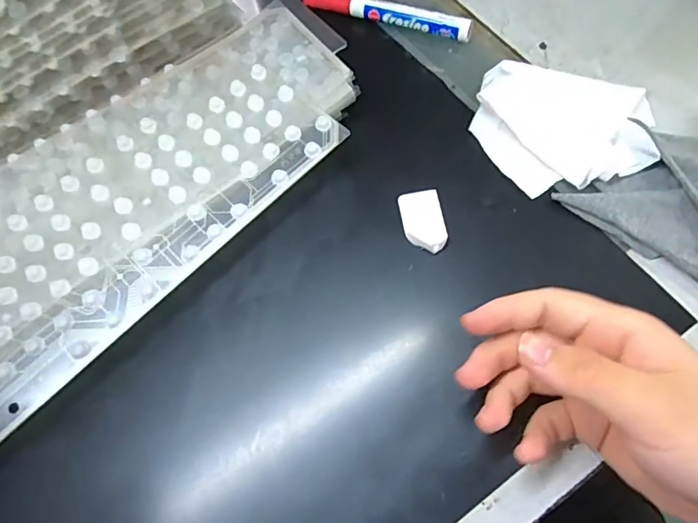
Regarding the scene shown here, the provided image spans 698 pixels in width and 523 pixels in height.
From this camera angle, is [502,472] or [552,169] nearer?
[502,472]

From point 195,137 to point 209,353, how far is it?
0.14 metres

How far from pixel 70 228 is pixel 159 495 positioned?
0.17 m

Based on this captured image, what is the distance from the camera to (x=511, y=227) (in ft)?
1.07

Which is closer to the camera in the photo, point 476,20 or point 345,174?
point 345,174

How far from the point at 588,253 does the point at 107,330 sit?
29.2 cm

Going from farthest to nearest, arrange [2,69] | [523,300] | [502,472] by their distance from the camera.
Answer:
[2,69], [502,472], [523,300]

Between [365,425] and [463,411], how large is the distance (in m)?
0.05

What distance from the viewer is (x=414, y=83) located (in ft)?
1.27

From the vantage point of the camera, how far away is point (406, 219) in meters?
0.33

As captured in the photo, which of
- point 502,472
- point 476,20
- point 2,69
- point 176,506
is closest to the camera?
point 502,472

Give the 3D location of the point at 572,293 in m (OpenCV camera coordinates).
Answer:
(0.106, 0.015, 0.238)

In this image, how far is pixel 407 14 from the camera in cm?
40.2

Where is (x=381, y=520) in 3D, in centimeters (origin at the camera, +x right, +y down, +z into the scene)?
(1.8, 13.1, 26.6)

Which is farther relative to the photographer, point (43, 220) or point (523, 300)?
point (43, 220)

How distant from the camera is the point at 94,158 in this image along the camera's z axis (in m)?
0.35

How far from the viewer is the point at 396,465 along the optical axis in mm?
278

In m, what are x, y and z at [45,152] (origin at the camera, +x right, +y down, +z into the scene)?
(-0.205, -0.075, 0.366)

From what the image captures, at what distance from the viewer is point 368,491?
0.897 feet

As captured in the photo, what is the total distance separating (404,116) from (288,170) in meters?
0.10

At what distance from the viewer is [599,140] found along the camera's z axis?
0.33m

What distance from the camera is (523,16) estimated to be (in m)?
0.41

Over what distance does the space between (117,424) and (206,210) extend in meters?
0.13
